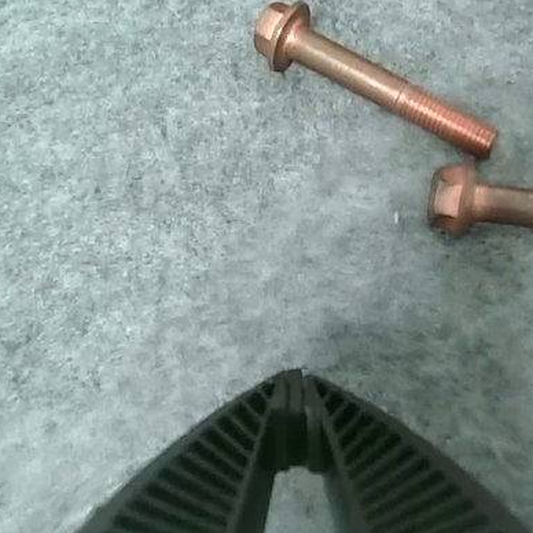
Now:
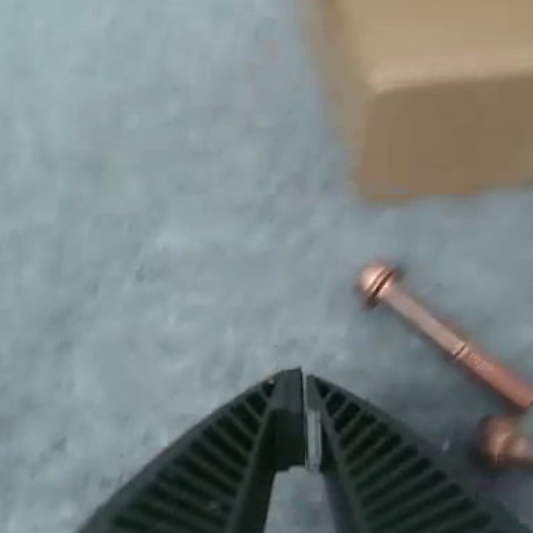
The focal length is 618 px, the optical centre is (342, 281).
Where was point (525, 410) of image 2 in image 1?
[485, 154]
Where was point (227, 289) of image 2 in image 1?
[101, 86]
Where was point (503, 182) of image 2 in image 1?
out of view
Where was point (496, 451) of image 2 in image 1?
[454, 208]
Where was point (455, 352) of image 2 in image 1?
[391, 103]
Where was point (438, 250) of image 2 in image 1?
out of view
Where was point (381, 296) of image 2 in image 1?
[286, 50]
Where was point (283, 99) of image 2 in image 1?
out of view
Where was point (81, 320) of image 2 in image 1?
out of view
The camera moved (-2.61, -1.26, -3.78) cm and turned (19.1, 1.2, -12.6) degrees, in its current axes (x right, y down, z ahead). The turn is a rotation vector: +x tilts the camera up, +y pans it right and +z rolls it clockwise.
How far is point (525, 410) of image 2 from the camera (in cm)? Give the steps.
Same point in image 1: (485, 154)
Lens distortion: small
With the camera's turn undone = (485, 154) rotated by (-19.1, -1.2, 12.6) degrees = (472, 393)
Shift in x = 472 − 525 = -53 px
Pixels from centre = 472 − 342 = 130 px
Depth = (focal length × move right − pixels from centre × move ahead) ÷ shift = (618 × (-2.61) − 130 × (-3.78)) ÷ (-53) = (-1612.98 − (-491.4)) ÷ (-53) = -1121.58 ÷ (-53) = 21.2 cm
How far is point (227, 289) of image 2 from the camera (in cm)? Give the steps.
Same point in image 1: (101, 86)
Lens distortion: small
With the camera's turn undone = (101, 86) rotated by (-19.1, -1.2, 12.6) degrees = (125, 250)
Shift in x = 125 − 227 = -102 px
Pixels from centre = 125 − 342 = -217 px
Depth = (focal length × move right − pixels from centre × move ahead) ÷ shift = (618 × (-2.61) − (-217) × (-3.78)) ÷ (-102) = (-1612.98 − 820.26) ÷ (-102) = -2433.24 ÷ (-102) = 23.9 cm
